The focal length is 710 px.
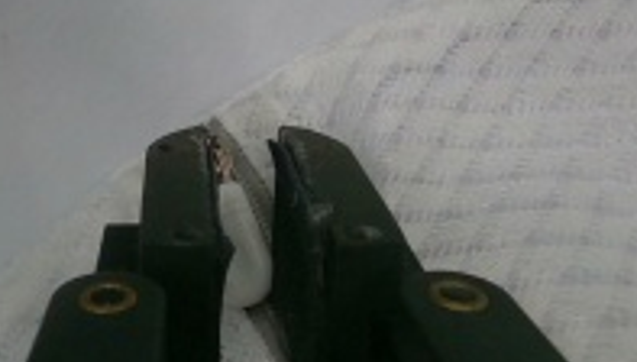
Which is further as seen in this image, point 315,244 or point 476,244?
point 476,244

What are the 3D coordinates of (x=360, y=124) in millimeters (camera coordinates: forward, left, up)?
(120, -7, 9)

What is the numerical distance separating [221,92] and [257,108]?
11mm

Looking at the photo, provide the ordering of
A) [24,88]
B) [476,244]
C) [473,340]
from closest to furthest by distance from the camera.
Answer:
[473,340] < [476,244] < [24,88]

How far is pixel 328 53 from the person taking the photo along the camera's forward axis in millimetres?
128

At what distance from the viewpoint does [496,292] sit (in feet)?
0.24

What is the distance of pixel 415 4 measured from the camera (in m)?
0.13

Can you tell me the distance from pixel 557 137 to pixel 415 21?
3.1cm

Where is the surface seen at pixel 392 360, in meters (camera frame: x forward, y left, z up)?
(0.070, -0.007, -0.017)

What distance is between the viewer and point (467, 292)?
0.07 meters

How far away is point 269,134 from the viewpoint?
4.24 inches

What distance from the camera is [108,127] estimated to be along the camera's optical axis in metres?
0.13

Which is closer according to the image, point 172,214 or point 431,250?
point 172,214

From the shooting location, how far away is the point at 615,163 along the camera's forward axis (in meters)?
0.11

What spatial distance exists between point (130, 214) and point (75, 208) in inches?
0.85

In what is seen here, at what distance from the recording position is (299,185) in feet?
0.28

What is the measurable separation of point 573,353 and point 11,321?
0.279 feet

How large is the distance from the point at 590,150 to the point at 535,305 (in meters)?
0.03

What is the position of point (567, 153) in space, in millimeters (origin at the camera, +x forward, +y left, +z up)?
(115, -37, 4)

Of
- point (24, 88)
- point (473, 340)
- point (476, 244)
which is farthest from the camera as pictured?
point (24, 88)

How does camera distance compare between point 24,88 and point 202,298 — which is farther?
point 24,88

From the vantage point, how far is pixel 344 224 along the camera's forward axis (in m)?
0.08

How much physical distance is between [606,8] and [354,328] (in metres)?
0.08
